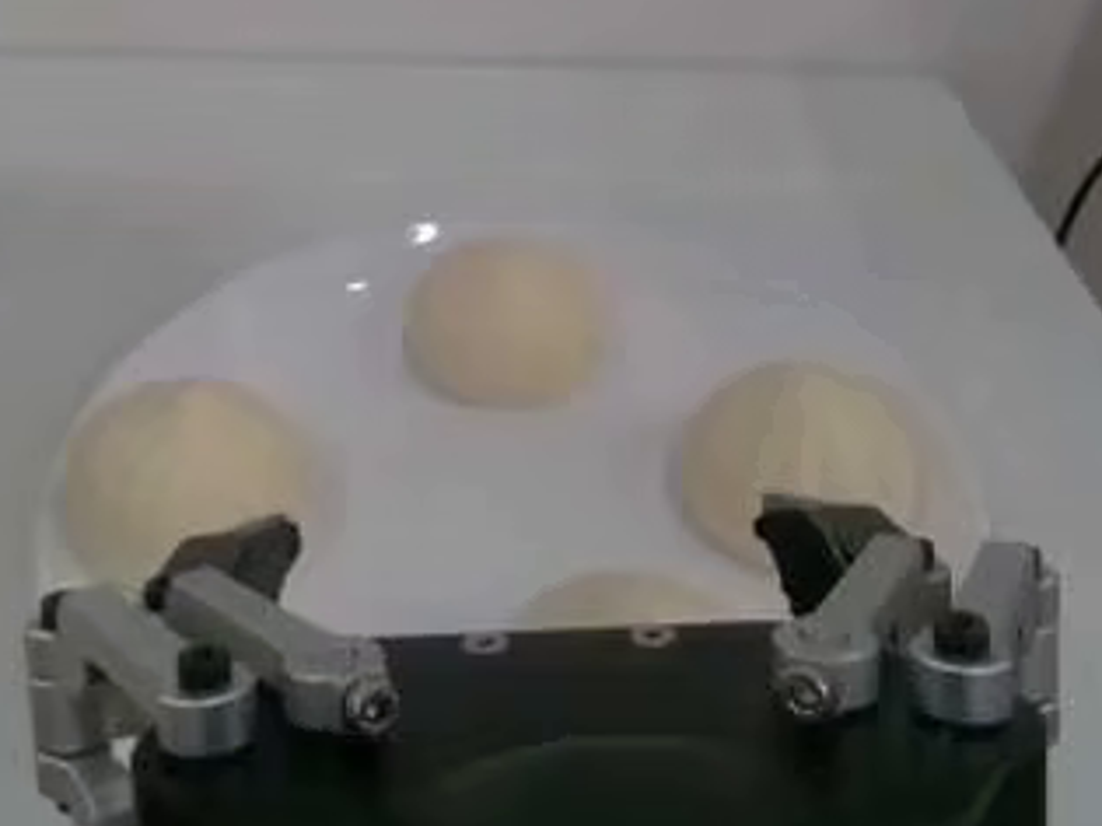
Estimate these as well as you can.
(1) Give me the depth of the baozi near column 512, row 323. In inches, please. Number only.
Solution: 19.1
(2) How much jaw opening does the baozi near column 512, row 323 require? In inches, please. Number only.
Solution: 3.4
